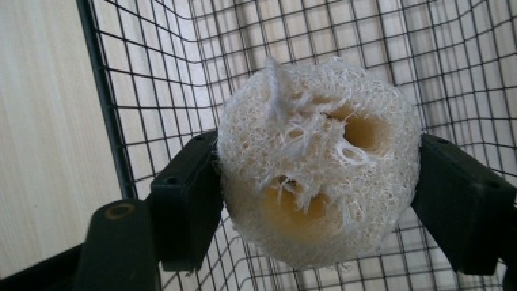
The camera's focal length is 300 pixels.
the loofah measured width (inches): 2.0
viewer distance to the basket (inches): 6.1
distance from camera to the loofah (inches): 2.7
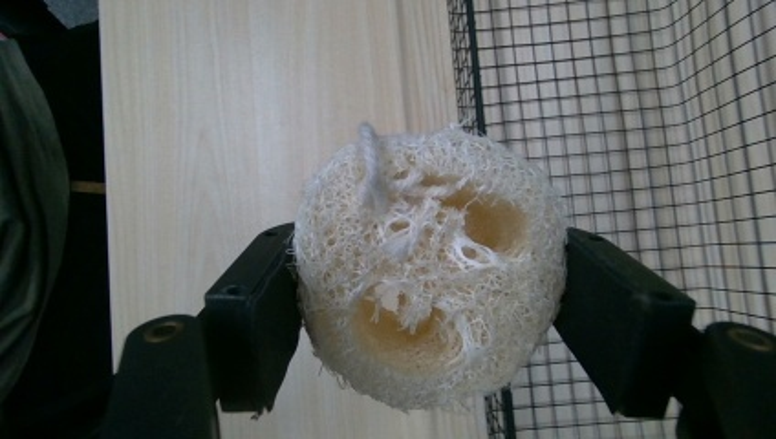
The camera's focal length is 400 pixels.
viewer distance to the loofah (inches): 2.8
